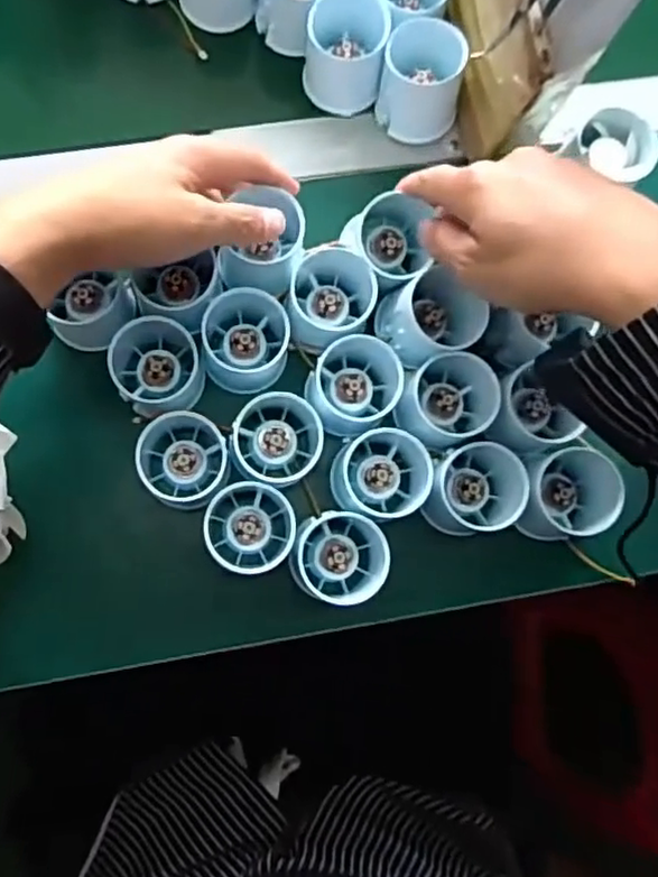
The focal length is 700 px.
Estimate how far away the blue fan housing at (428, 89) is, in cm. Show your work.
Edges: (435, 18), (406, 145)
Physical size: about 8.5 cm
Size in pixels = sqrt((435 - 406)^2 + (145 - 18)^2) = 130 px
Distance from the camera = focal length * physical size / size in pixels = 700 * 8.5 / 130 = 45.8 cm
